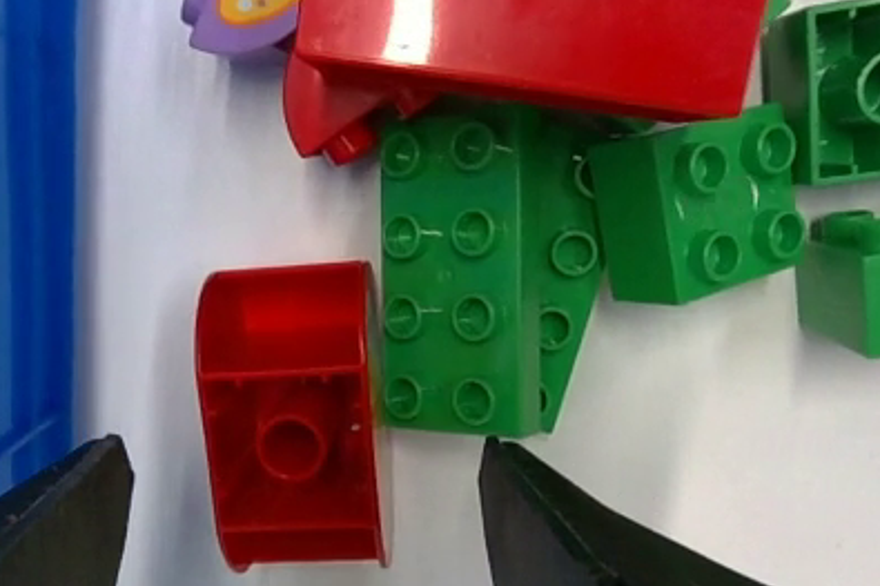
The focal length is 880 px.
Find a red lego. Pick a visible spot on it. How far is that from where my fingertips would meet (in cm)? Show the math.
Where the fingertips would meet: at (300, 464), depth ≈ 14.9 cm
Red lego: at (288, 417), depth ≈ 16.2 cm
Forward = object depth - fingertip depth = 16.2 - 14.9 = 1.3 cm
Right of the fingertips ≈ -0.3 cm
Down from the fingertips ≈ -0.7 cm
Straight-line distance = √(forward² + right² + down²) = √(1.3² + (-0.3)² + (-0.7)²) = 1.5 cm
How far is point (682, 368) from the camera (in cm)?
19.0
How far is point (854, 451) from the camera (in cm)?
19.0
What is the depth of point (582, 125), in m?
0.170
